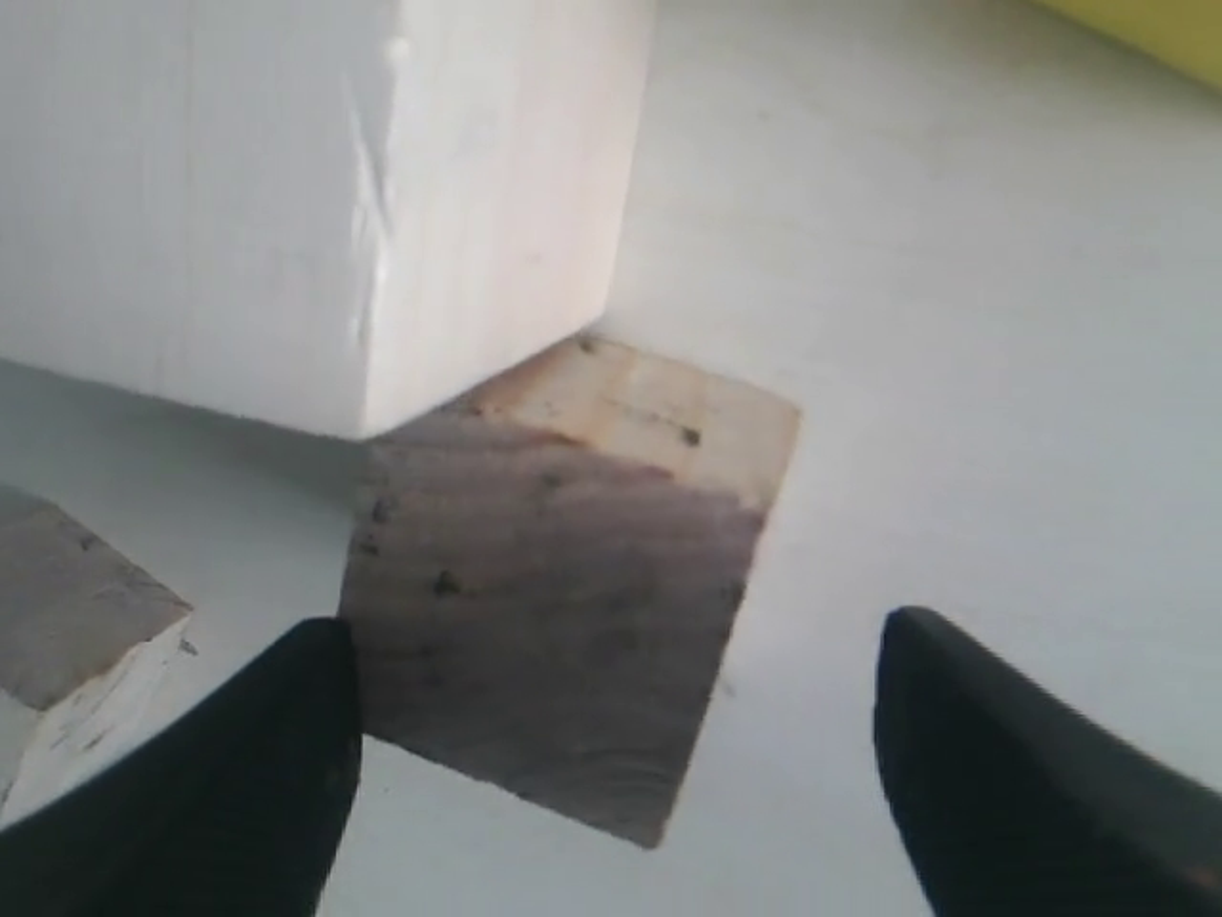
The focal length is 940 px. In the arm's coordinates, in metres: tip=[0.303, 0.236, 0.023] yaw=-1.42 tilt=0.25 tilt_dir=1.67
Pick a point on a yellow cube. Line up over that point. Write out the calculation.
Yellow cube: at (1169, 39)
Spot straight below the gripper: (619, 685)
Gap right in the picture ~ 0.057 m
Gap up in the picture ~ 0.079 m
Picture right, in the arm's axes = (cos(yaw), sin(yaw)) = (cos(-1.42), sin(-1.42)) = (0.150, -0.989)
Picture up, in the arm's axes = (-sin(yaw), cos(yaw)) = (0.989, 0.150)
Move = gap right * picture right + gap up * picture up = 0.057 * (0.150, -0.989) + 0.079 * (0.989, 0.150) = (0.087, -0.045) m
New position = tip + move = (0.303, 0.236) + (0.087, -0.045) = (0.390, 0.191) m
Distance to move = sqrt(0.087**2 + (-0.045)**2) = 0.098 m
Lined up before moving (within 0.02 m)? 0.098 >= 0.02, so no
